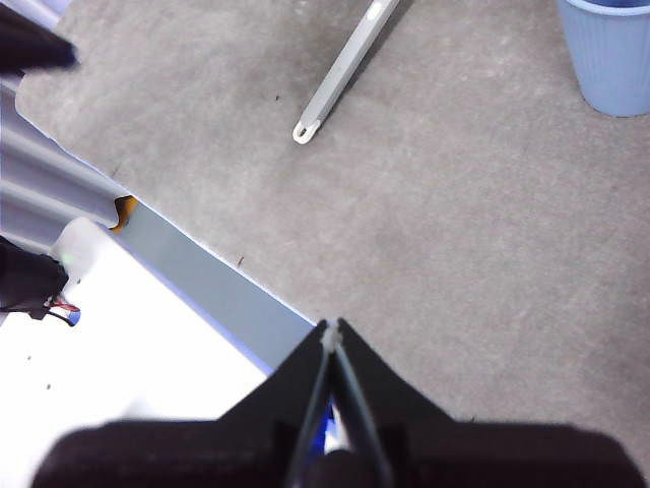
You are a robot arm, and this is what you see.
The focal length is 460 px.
[request] Is pixel x=23, y=194 nearer to the camera than the point at pixel x=338, y=76, or the other way round?
[reply] the point at pixel x=338, y=76
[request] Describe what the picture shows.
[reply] A wrist camera looks down past a dark gripper at a mottled grey surface holding a few items, with a bright white surface beside it.
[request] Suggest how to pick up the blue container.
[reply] Grip it gently by the rim or sides and keep it upright in case there is something inside.
[request] Estimate the distance from the camera to pixel x=176, y=209. Measure in inches.
[reply] approximately 17.4 in
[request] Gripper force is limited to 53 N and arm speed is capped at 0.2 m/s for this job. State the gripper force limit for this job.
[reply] 53 N
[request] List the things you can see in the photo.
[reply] A blue container, a pale handle with a hole in its end, a mottled grey surface, a white surface, a black device with wires and dark gripper parts are in view.
[request] Compute the norm of the vector from pixel x=378, y=383 to the point at pixel x=338, y=76. Measure in inches.
[reply] approximately 13.3 in
